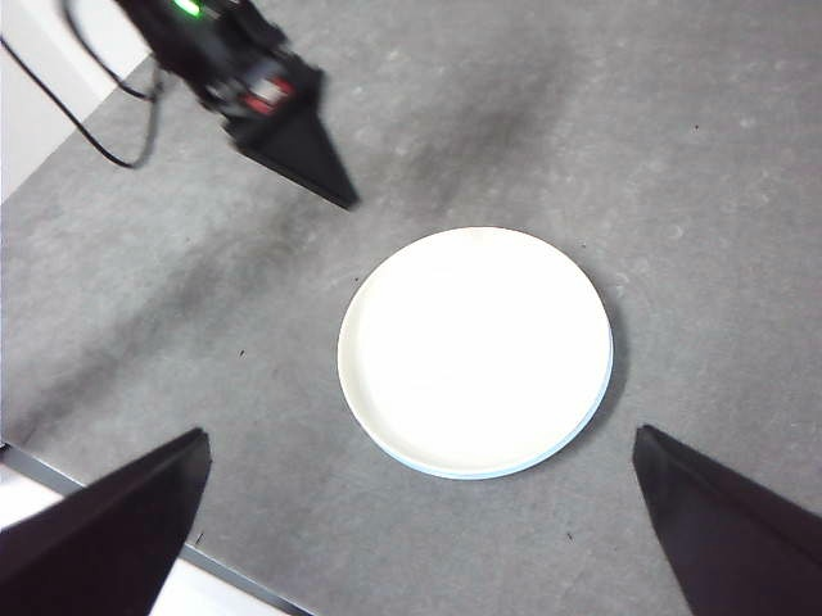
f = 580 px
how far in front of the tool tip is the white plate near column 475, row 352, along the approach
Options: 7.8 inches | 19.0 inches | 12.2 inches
12.2 inches
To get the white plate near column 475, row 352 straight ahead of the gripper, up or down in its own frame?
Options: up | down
down
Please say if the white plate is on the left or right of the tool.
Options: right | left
right
